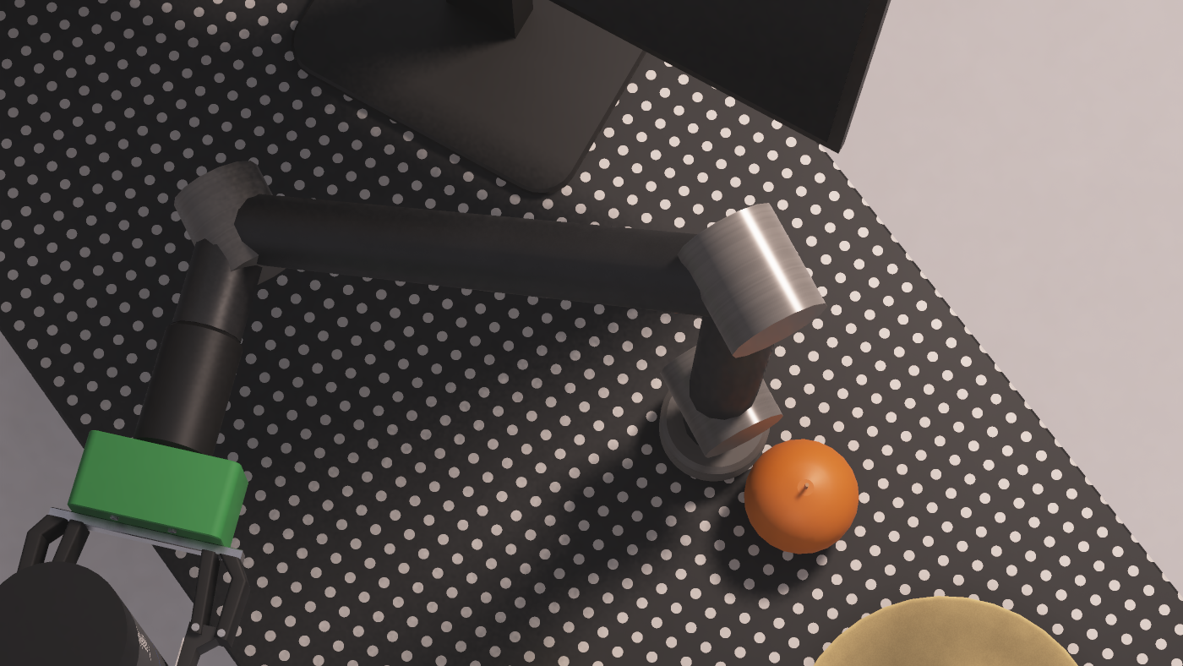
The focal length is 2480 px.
Could you check if the surface at (51,552) is closer to the camera than 4 metres? (yes/no)
Yes

Let me know whether the surface at (376,286) is farther from the camera than 0.91 metres. (yes/no)
Yes

How far is the surface at (543,33) to the surface at (444,54)? Tell me briefly.
Roughly 0.07 metres in a straight line.

Tell me the distance from the viewpoint to the surface at (543,33). Tell me briefly.
1.71 metres from the camera.

please estimate depth for the surface at (713,97)
Answer in a sentence.
It's about 1.71 metres away.

Range to the surface at (2,566)? Answer in a sentence.
Its depth is about 2.31 metres.

